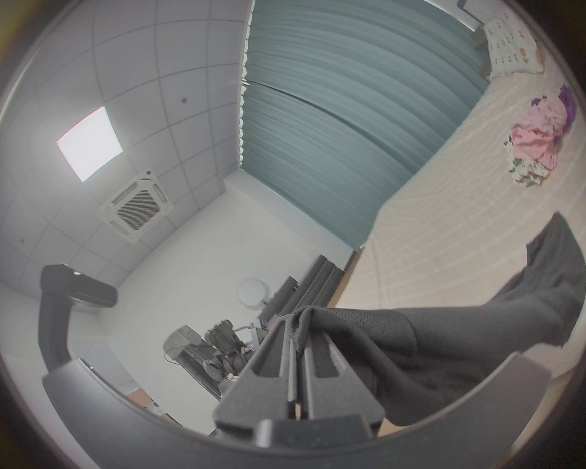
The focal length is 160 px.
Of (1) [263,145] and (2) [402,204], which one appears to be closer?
(2) [402,204]

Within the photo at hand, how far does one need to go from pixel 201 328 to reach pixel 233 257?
1.324 metres

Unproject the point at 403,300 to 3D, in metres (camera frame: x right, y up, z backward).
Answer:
(0.407, -0.239, -0.478)

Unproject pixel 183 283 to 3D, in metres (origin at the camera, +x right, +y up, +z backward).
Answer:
(-1.878, -0.842, -2.337)

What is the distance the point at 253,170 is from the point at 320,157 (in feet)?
5.032

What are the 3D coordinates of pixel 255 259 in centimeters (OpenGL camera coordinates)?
(-66.2, -43.2, -274.5)

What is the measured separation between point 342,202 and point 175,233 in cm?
310.2

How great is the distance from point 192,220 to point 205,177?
36.04 inches

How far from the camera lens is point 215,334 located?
0.417 meters

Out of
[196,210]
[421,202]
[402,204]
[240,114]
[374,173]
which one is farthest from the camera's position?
[196,210]

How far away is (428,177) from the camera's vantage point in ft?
2.771

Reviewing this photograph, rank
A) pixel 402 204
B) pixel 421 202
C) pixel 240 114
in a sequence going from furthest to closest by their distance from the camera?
1. pixel 240 114
2. pixel 402 204
3. pixel 421 202

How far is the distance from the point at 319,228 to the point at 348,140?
5.258 feet

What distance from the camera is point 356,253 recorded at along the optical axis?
278.9 centimetres

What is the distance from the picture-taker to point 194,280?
2401mm

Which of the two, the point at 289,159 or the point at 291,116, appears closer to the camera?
the point at 291,116

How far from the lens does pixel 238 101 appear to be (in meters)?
1.942

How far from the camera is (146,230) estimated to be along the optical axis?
2005mm

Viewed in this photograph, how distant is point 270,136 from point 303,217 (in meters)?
1.483

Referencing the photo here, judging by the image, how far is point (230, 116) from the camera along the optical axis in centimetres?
205.7

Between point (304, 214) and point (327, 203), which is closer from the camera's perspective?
point (327, 203)

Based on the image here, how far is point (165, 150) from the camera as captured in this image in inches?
61.72

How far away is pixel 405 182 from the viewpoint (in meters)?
1.518
